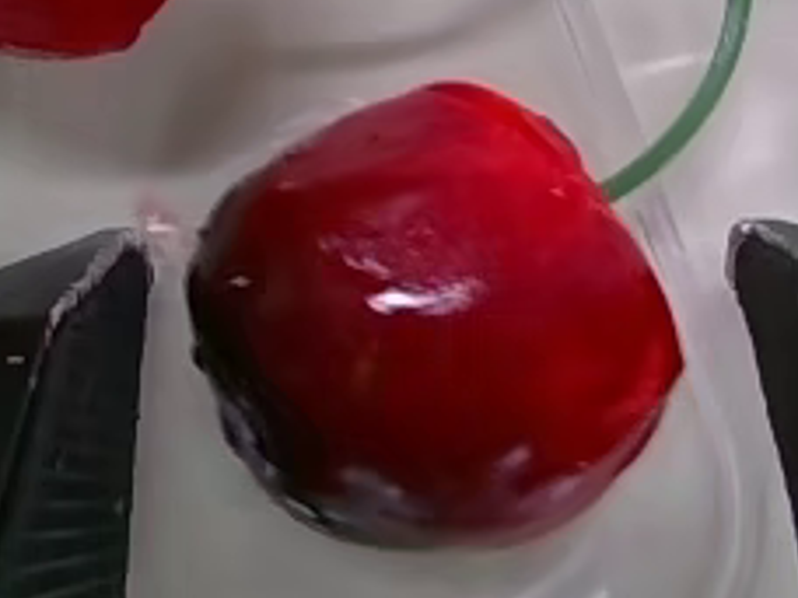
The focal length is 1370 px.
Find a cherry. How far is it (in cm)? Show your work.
Position in the image: (428, 309)
Opposite edges: (306, 142), (550, 526)
Size in the image = sqrt((550 - 306)^2 + (526 - 142)^2) = 455 px
Physical size ≈ 3.0 cm
Depth = focal length * physical size / size in the image = 1370 * 3.0 / 455 = 9.0 cm
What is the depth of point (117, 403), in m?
0.10
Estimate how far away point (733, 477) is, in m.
0.11
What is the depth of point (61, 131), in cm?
10.2
